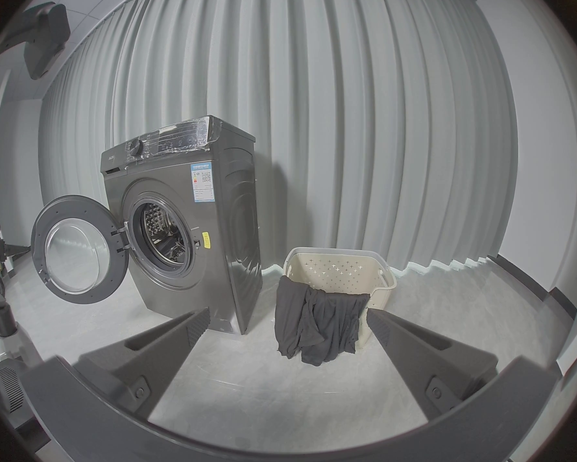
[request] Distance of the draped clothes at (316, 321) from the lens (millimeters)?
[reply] 481
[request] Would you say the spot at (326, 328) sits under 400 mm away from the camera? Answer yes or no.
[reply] No
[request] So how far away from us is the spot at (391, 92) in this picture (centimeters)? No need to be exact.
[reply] 69
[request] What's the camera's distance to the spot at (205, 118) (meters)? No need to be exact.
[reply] 0.37
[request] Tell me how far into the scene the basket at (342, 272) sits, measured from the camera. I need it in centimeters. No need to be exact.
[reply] 74
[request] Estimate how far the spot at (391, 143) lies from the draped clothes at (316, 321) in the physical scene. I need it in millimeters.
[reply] 978
